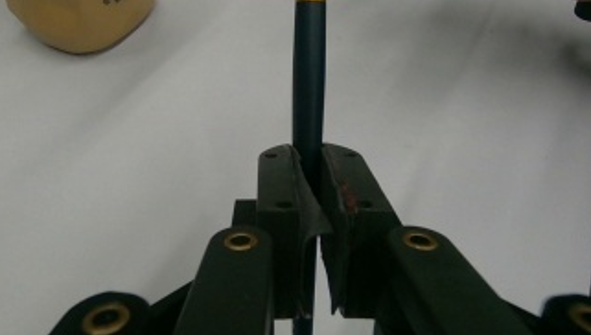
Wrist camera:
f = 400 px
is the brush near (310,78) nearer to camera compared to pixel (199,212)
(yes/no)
yes
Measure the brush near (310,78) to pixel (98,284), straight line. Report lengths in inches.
5.1 inches
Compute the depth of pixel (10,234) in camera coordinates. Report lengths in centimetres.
16.5 centimetres
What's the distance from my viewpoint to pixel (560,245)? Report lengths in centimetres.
20.4 centimetres
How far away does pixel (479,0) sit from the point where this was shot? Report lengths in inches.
12.2 inches
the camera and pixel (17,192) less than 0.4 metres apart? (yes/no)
yes
